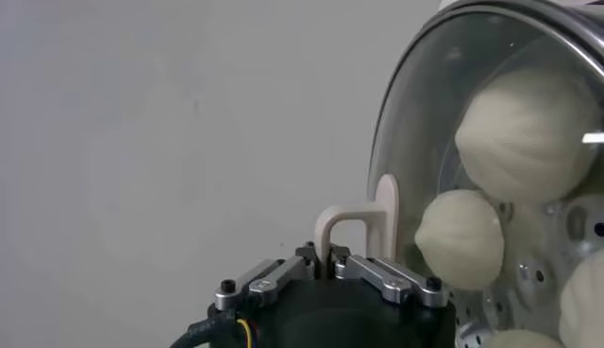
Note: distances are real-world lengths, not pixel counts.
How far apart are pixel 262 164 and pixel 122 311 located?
33.9 centimetres

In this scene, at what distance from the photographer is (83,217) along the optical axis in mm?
495

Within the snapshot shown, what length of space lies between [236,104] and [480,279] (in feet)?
1.334

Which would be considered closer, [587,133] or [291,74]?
[587,133]

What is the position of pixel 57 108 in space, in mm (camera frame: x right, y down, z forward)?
(-388, -107, 480)

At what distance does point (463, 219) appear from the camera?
0.758 feet

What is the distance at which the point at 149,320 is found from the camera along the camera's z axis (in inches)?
20.24

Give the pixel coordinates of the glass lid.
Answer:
(425, 123)

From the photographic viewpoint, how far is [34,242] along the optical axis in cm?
49.4

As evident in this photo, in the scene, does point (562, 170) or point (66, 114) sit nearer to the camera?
point (562, 170)

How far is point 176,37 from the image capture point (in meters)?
0.481

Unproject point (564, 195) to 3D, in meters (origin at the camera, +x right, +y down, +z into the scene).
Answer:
(0.145, 0.010, 0.172)

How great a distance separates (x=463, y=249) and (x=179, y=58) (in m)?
0.471

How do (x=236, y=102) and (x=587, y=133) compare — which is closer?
(x=587, y=133)

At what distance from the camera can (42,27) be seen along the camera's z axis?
0.470m

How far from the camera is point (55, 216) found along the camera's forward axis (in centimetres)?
49.3

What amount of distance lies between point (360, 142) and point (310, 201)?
12.7 cm

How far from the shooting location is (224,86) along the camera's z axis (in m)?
0.491
